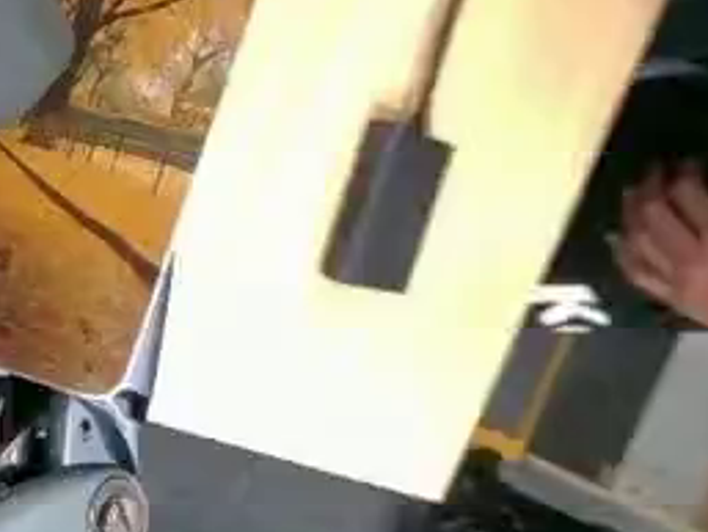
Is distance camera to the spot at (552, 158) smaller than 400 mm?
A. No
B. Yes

A

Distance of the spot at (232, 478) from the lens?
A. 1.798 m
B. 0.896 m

A

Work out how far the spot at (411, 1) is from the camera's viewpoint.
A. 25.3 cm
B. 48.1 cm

B

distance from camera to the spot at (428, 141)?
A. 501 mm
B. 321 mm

A

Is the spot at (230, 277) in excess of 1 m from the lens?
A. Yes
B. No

B

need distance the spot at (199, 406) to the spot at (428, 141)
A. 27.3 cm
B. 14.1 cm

B

